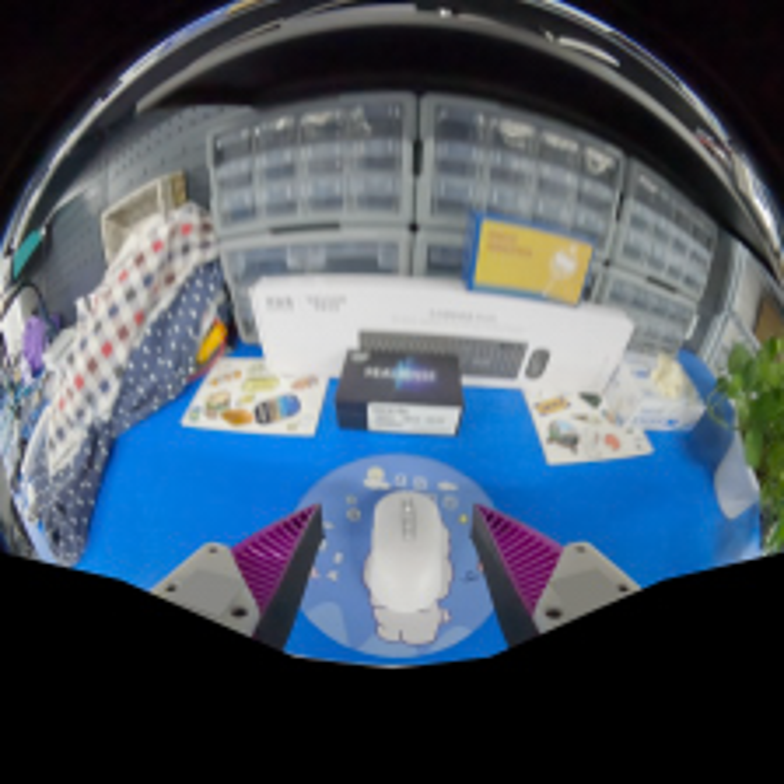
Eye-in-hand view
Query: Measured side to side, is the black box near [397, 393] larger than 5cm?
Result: yes
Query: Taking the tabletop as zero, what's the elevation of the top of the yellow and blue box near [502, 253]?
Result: Measured up from the tabletop, the highest point of the yellow and blue box near [502, 253] is at 22.8cm.
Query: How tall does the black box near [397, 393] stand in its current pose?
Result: The black box near [397, 393] rises 5.4cm from the tabletop.
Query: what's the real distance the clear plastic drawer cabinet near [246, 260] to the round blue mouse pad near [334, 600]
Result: The actual distance between the clear plastic drawer cabinet near [246, 260] and the round blue mouse pad near [334, 600] is close to 43.5cm.
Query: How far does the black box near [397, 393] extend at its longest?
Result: Measured along its longest side, the black box near [397, 393] is about 14.0cm.
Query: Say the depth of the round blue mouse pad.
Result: The photo places the round blue mouse pad at a depth of 21.8cm.
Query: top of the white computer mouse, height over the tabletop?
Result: Measured up from the tabletop, the highest point of the white computer mouse is at 3.5cm.
